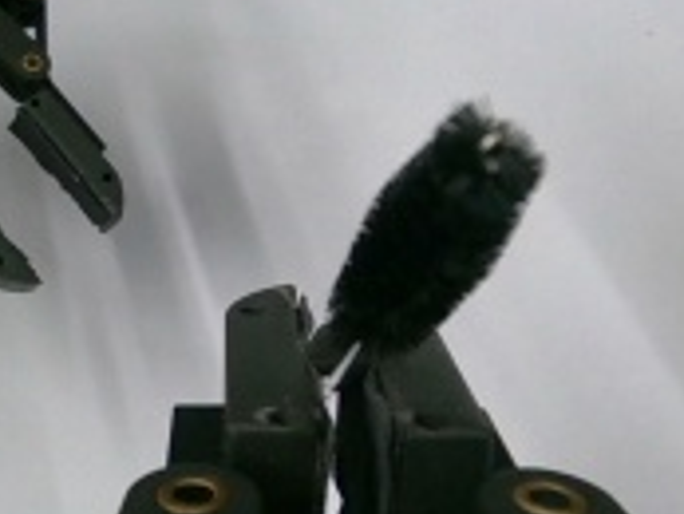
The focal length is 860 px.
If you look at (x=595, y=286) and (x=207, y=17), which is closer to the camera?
(x=595, y=286)

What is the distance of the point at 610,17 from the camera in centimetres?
32.7

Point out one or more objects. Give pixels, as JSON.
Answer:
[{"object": "brush", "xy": [436, 223]}]

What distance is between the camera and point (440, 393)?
0.084 meters

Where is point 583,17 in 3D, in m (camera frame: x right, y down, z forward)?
(0.086, -0.086, 0.329)

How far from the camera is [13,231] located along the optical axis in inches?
12.68

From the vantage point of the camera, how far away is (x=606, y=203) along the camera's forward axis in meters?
0.284

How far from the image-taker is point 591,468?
23.9 cm

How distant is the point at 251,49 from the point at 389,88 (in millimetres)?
64

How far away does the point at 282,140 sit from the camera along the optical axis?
0.323 m

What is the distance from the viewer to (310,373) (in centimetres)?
9.0

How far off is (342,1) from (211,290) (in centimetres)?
14.0

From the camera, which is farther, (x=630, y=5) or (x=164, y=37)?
(x=164, y=37)

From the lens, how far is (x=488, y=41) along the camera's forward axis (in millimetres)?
331

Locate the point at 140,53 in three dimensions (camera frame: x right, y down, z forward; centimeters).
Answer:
(-8.7, -8.7, 36.3)

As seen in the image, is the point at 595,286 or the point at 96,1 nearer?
the point at 595,286

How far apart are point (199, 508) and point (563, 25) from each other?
29.3 cm

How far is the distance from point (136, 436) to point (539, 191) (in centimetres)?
15.2
